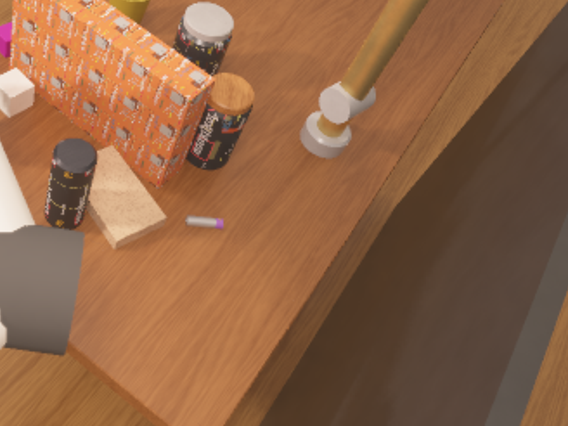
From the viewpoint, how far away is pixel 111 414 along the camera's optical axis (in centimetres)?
164.3

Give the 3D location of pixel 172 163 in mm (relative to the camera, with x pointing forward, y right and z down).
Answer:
(949, -150, -67)

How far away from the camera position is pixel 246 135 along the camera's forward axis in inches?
42.93

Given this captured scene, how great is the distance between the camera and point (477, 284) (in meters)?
0.774

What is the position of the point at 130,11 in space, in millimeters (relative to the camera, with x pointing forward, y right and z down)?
(1071, -236, -316)

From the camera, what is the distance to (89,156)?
31.55 inches

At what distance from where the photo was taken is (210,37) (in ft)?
3.301

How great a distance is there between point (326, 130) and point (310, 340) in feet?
3.194

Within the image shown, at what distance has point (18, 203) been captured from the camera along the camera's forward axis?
523 mm

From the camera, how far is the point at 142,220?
912mm

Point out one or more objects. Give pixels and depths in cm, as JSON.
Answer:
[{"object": "can", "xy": [70, 182], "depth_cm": 80.1}, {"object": "box", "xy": [106, 71], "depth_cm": 88.2}, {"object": "jar", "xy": [205, 35], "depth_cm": 100.3}]

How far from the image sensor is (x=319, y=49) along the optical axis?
1.264 metres

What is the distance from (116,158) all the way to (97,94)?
0.305 ft
